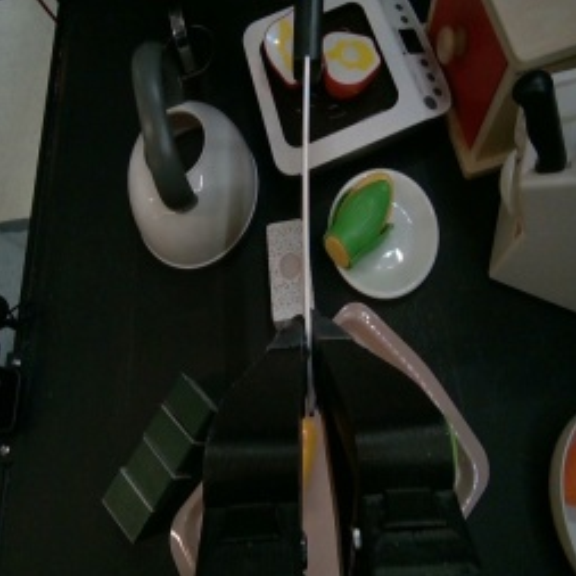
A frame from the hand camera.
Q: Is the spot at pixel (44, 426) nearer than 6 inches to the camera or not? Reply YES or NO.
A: NO.
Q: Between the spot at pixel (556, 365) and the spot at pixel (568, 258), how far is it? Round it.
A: Around 8 centimeters.
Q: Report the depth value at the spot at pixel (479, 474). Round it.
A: Around 29 centimeters.
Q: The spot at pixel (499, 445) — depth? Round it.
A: Around 31 centimeters.
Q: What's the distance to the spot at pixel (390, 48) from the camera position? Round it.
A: Around 42 centimeters.
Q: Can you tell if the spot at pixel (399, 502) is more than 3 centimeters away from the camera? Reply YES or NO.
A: YES.
